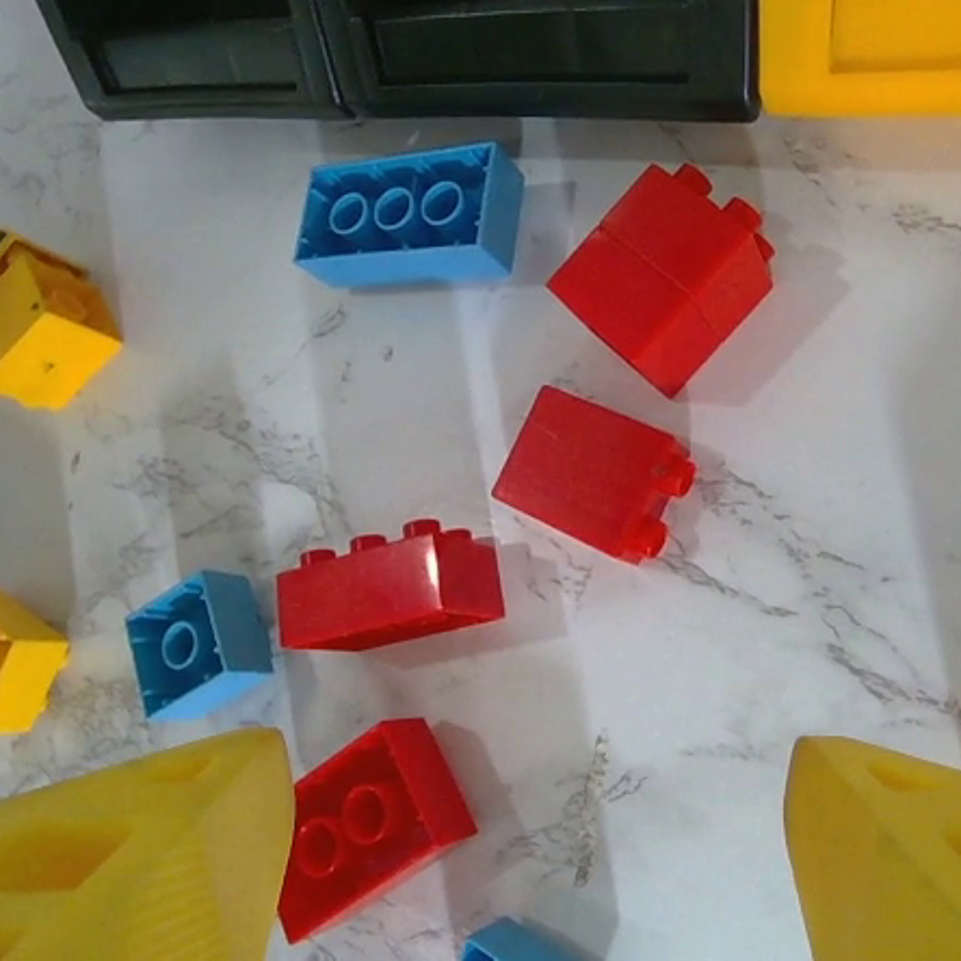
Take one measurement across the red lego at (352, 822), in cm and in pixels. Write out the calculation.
Physical size ≈ 3.3 cm
Edge pixels: (317, 767), (392, 884)
Apparent size = sqrt((392 - 317)^2 + (884 - 767)^2) = 139 px
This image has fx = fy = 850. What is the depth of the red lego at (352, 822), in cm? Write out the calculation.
Distance from the camera = focal length * physical size / apparent size = 850 * 3.3 / 139 = 20.2 cm
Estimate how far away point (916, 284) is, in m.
0.198
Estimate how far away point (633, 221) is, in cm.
19.7
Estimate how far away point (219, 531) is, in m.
0.269
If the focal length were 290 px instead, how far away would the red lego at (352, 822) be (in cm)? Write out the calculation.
Distance from the camera = focal length * physical size / apparent size = 290 * 3.3 / 139 = 6.9 cm
